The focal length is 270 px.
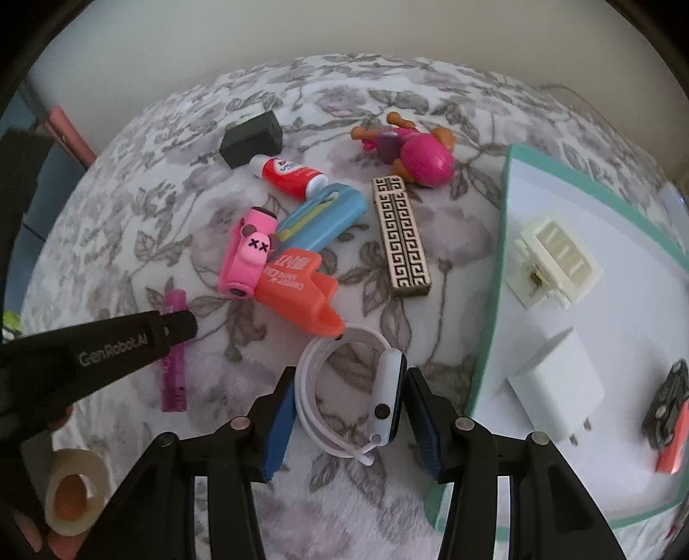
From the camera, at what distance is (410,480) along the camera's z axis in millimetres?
110

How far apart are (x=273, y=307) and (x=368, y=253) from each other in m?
0.067

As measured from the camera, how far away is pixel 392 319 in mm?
140

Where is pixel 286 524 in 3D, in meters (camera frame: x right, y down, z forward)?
(-0.035, 0.123, 0.107)

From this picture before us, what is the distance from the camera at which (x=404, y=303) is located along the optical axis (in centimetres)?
14.2

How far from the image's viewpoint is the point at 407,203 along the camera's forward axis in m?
0.147

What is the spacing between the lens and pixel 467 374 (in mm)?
125

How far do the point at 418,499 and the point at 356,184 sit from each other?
0.201m

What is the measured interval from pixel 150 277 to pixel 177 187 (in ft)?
0.351

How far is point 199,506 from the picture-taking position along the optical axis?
113 millimetres

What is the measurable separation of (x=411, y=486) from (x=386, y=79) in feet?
1.267

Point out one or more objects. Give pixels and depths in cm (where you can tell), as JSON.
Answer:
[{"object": "cream clip", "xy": [556, 263], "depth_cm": 10.9}, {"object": "white watch", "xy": [358, 392], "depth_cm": 13.0}, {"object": "teal-rimmed tray", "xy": [495, 276]}]

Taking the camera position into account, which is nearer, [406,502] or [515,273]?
[406,502]

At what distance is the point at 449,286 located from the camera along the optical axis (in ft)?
0.466

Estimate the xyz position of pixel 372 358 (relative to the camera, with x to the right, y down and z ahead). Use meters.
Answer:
(0.012, 0.028, 0.135)

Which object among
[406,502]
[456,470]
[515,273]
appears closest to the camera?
[456,470]

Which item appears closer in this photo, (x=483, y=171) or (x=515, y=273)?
(x=515, y=273)

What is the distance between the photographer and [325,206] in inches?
5.76
